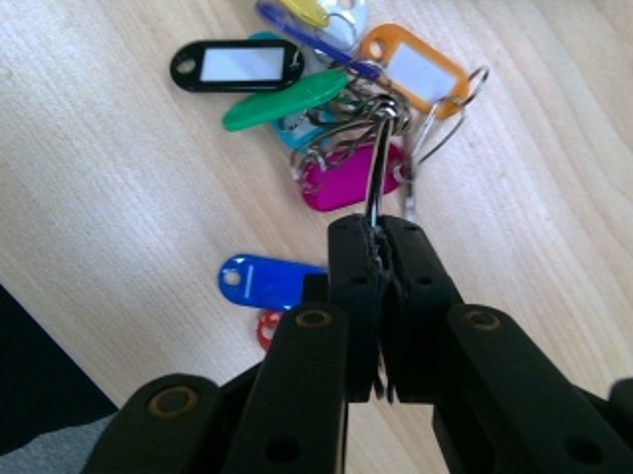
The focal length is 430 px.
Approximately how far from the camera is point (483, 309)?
0.246 feet

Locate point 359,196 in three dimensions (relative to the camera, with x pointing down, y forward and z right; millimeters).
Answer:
(-17, 178, 18)

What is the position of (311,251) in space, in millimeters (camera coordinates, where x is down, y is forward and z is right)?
(6, 183, -2)

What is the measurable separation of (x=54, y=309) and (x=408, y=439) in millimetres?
173

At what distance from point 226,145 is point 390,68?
0.07 metres

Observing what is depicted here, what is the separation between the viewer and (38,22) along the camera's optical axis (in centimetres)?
14.9

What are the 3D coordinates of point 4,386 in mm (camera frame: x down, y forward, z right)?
(77, 228, -161)

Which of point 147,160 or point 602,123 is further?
point 602,123

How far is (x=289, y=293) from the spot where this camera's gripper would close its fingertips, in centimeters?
7.6

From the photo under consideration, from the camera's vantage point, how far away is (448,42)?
0.17 meters

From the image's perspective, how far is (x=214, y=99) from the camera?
16.3 centimetres

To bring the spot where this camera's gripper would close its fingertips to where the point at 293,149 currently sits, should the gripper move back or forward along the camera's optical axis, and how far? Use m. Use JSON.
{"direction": "forward", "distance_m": 0.058}

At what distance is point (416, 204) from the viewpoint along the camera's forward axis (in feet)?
0.60

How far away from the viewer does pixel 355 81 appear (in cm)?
16.3

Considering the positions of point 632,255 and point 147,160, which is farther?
point 632,255

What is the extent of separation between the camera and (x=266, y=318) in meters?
0.19

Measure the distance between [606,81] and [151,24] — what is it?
0.617ft

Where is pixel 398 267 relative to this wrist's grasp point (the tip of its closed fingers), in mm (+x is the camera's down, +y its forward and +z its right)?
(0, -23, 3)

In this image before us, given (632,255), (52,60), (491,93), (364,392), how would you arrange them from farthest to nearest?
1. (632,255)
2. (491,93)
3. (52,60)
4. (364,392)

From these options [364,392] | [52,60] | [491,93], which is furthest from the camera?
[491,93]

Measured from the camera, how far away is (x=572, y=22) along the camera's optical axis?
0.17 metres

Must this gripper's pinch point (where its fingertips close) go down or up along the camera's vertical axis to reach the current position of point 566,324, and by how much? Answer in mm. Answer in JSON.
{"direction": "down", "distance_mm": 38}

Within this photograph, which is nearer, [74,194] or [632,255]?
[74,194]

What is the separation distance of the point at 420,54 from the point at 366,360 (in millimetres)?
132

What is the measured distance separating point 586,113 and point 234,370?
19.3cm

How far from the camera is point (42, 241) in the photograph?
168mm

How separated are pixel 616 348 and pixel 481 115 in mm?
149
